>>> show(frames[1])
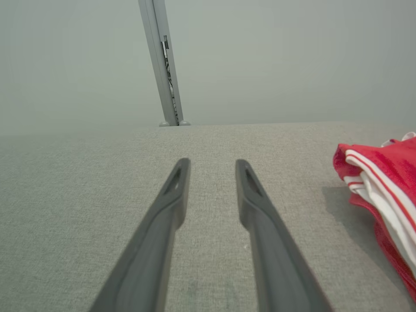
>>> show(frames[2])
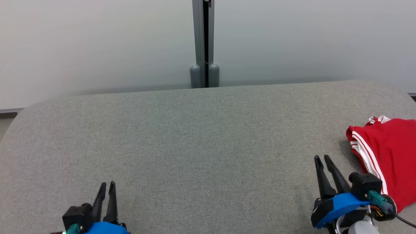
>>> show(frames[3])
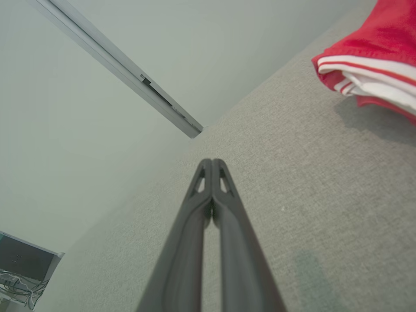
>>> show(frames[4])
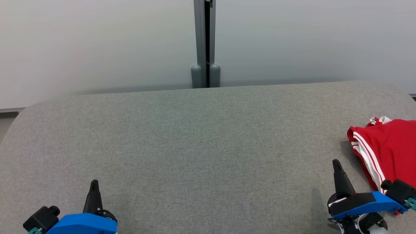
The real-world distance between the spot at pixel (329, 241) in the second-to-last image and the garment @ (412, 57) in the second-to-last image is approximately 129 mm.
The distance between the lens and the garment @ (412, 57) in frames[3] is 118 mm.
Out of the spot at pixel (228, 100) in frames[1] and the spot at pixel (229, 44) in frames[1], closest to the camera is the spot at pixel (229, 44) in frames[1].
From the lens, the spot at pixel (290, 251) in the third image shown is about 159 mm away.
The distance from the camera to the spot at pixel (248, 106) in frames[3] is 358 mm.
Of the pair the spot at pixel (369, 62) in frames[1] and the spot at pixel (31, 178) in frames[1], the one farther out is the spot at pixel (369, 62) in frames[1].
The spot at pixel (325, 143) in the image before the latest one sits 193 mm from the camera.
